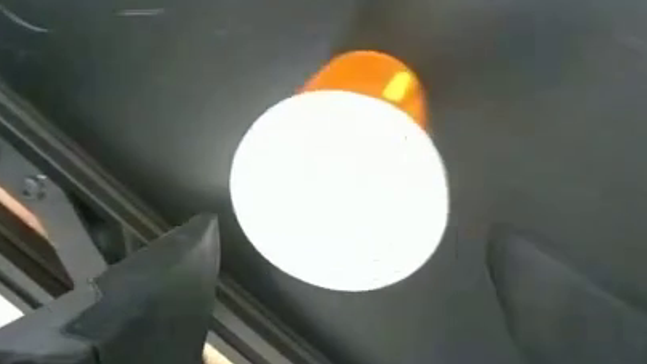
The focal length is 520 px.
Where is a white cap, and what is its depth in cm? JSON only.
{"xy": [342, 188], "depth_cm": 11.7}
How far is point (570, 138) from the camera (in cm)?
17.1
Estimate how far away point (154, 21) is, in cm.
17.9
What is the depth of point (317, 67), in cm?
17.6
